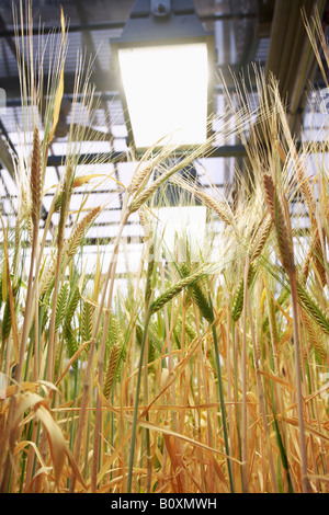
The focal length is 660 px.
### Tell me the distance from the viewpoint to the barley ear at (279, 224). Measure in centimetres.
Looks like 55.1 centimeters.

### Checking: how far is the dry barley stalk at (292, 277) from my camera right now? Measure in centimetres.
I'd estimate 55.1 centimeters.

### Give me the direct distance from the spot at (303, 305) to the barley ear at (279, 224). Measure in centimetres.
Just about 10.9 centimeters.

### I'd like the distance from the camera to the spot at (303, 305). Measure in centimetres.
It's roughly 62.3 centimeters from the lens.

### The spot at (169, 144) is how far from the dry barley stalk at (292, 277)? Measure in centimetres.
~20.2 centimeters

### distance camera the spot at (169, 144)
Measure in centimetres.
About 66.5 centimeters from the camera.

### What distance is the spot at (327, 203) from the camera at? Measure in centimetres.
The depth is 64.1 centimeters.

